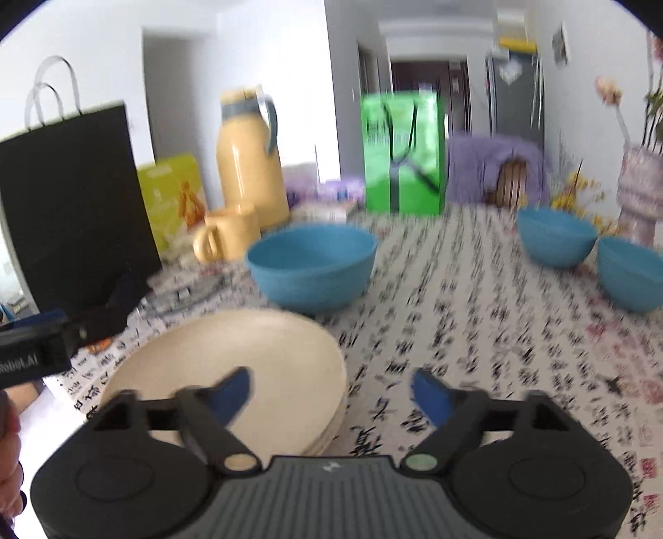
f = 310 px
The spot at (164, 120) appears at a camera distance of 130.3in.
The photo places the spot at (548, 211) at a depth of 17.6in.
The estimated depth of the spot at (228, 162) from the camera is 23.2in.
Straight-line distance, the spot at (548, 211) to the spot at (112, 341): 29.0in.
The spot at (112, 341) is at a depth of 13.4in.
